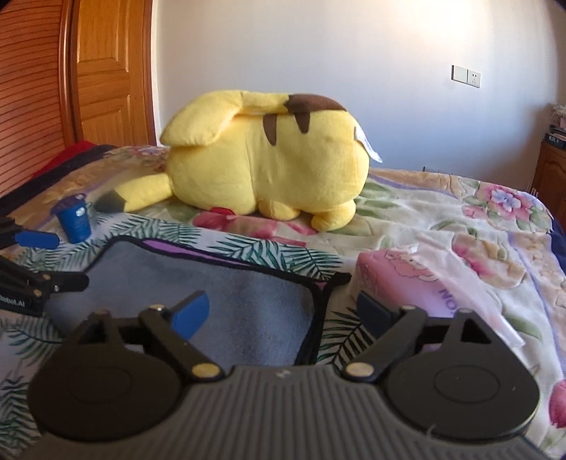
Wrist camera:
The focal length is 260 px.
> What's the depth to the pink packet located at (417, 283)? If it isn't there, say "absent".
around 7.7 in
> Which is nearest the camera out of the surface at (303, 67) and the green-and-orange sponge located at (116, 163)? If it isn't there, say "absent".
absent
